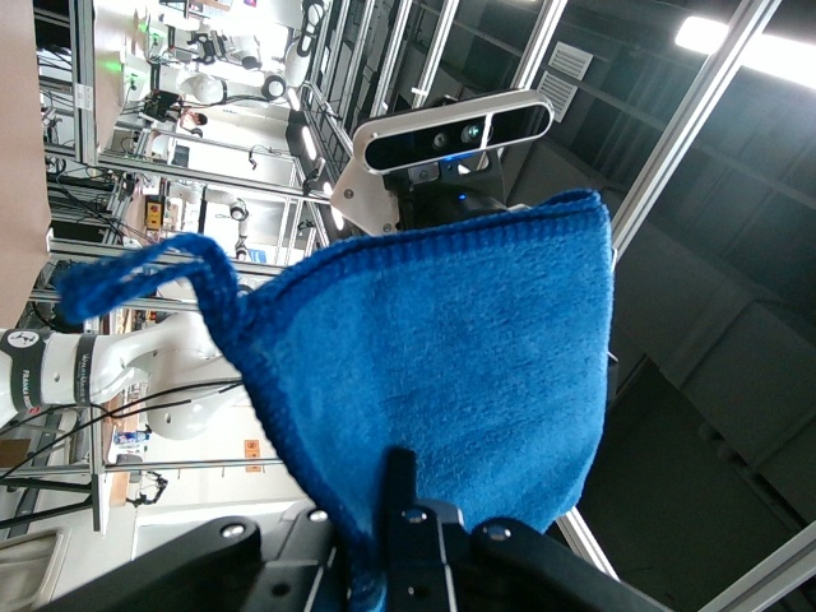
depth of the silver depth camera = 10 in.
